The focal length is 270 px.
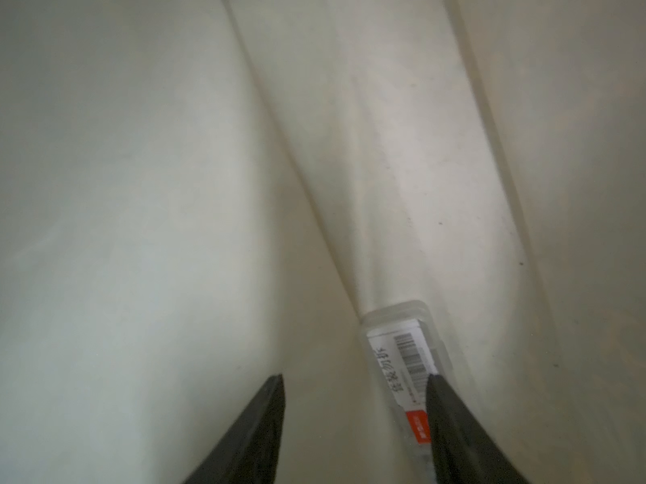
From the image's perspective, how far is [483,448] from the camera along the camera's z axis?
0.060 metres

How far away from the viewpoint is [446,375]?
17.9 cm

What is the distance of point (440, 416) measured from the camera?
0.077 meters

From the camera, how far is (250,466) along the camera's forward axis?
0.240 ft
